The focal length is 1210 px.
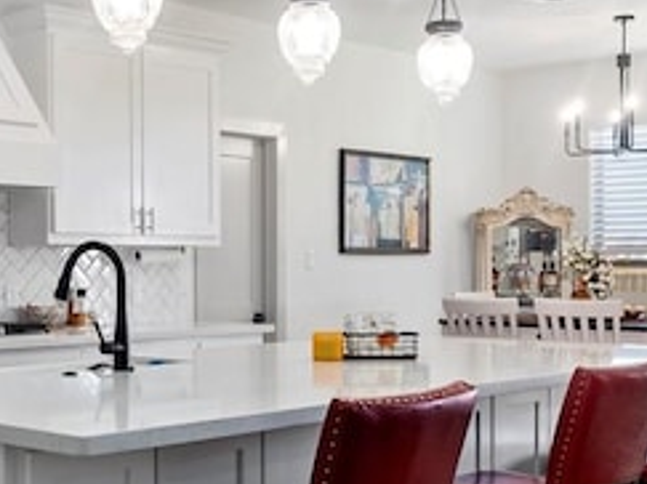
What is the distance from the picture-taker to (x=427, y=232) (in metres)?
8.40

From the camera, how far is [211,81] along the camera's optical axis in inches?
248

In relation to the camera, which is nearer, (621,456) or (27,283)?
(621,456)

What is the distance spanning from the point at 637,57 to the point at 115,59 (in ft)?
13.9

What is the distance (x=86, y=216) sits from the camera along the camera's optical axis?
18.4 ft

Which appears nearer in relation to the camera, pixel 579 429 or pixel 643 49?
pixel 579 429

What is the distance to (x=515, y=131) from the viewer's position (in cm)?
922

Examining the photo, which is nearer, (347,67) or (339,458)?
(339,458)

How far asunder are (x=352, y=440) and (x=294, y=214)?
5030mm

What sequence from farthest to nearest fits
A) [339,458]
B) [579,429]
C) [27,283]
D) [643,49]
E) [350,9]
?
[643,49]
[350,9]
[27,283]
[579,429]
[339,458]

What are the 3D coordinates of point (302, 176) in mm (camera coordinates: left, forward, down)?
(135, 7316, -390)

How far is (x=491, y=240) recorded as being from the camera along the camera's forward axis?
29.1ft

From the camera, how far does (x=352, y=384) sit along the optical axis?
3026 mm

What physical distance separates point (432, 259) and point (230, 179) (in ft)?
6.78

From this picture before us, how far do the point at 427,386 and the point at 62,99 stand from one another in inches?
121

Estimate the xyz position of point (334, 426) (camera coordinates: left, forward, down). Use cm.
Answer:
(-2, 225, 34)

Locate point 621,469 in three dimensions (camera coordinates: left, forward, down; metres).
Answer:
(-0.73, 3.11, 0.57)

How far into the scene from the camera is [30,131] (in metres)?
5.18

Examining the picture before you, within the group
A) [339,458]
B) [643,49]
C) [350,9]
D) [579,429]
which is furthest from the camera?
[643,49]

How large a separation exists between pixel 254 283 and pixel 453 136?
7.59ft

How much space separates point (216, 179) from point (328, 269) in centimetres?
140

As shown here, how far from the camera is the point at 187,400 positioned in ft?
8.51

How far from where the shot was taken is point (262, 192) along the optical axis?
715cm
